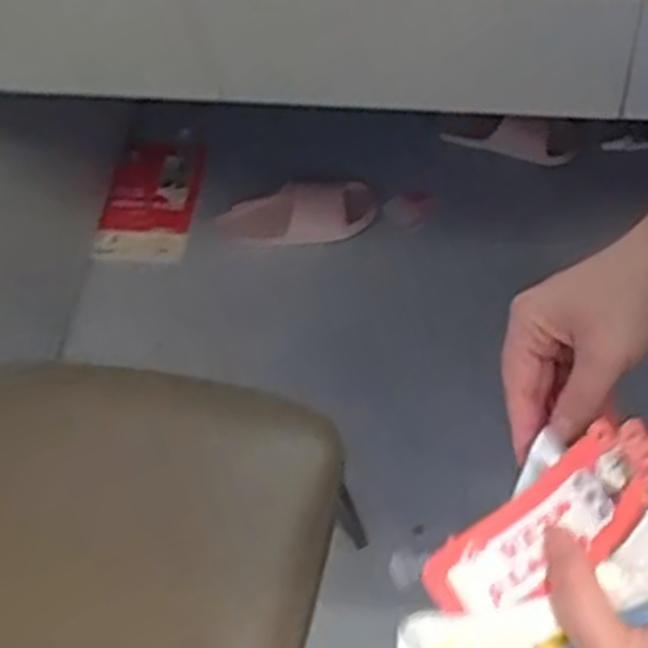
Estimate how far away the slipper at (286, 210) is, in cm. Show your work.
Edges: (216, 218), (376, 215)
Physical span parallel to the image plane ≈ 26.2 cm
Span in pixels = sqrt((376 - 216)^2 + (218 - 215)^2) = 160 px
Focal length ≈ 940 px
Depth = focal length * physical span / span in pixels = 940 * 26.2 / 160 = 153.9 cm
